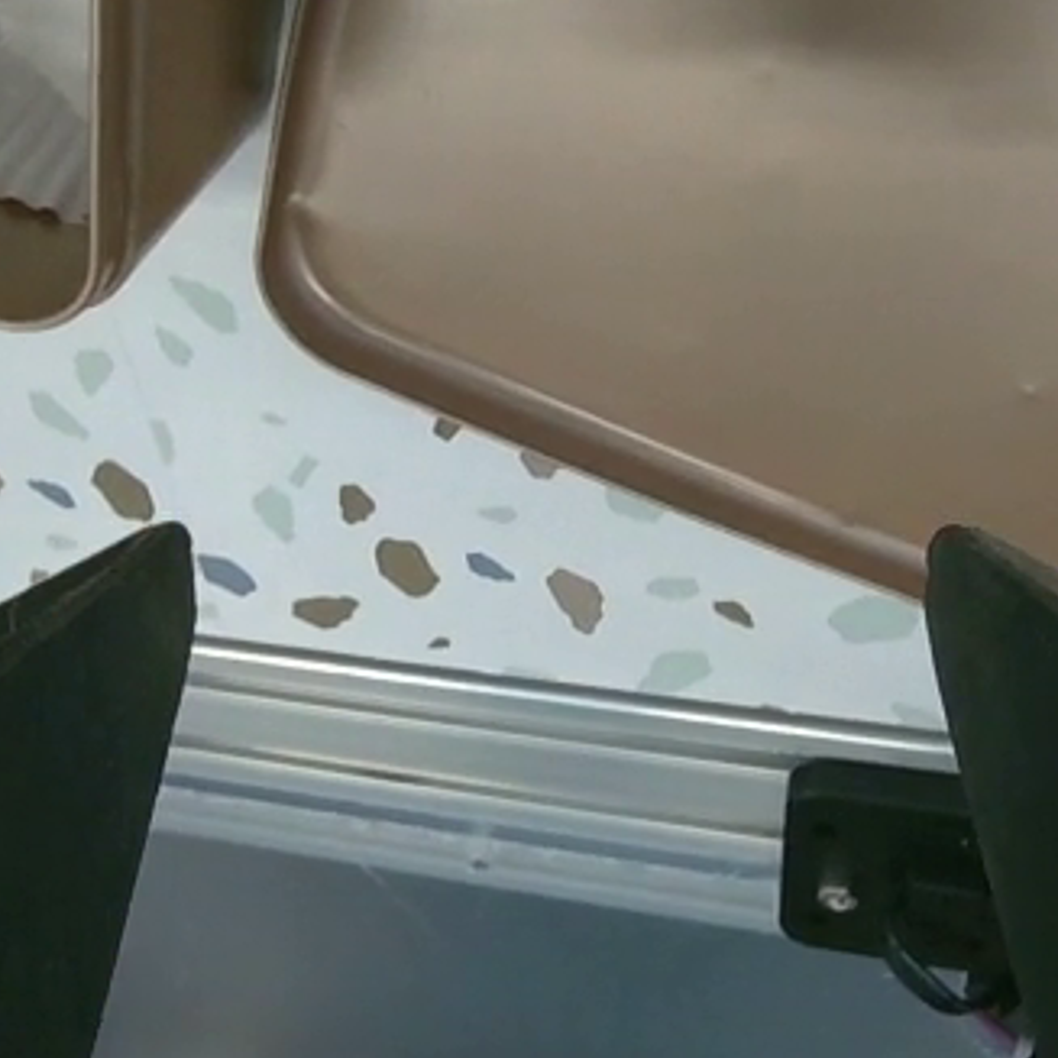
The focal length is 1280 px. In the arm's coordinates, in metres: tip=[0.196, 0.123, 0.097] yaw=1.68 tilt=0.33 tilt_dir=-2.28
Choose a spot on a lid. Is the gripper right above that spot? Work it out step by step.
Lid: pixel (907, 76)
Spot straight below the gripper: (684, 203)
Error right in the image ≈ 0.034 m
Error up in the image ≈ 0.027 m
Image right, in the arm's axes = (cos(yaw), sin(yaw)) = (cos(1.68), sin(1.68)) = (-0.109, 0.994)
Image up, in the arm's axes = (-sin(yaw), cos(yaw)) = (-0.994, -0.109)
Move = error right × image right + error up × image up = 0.034 × (-0.109, 0.994) + 0.027 × (-0.994, -0.109) = (-0.031, 0.031) m
New position = tip + move = (0.196, 0.123) + (-0.031, 0.031) = (0.165, 0.154) m
Distance to move = √((-0.031)² + 0.031²) = 0.044 m
Lined up (within 0.02 m)? 0.044 ≥ 0.02, so no
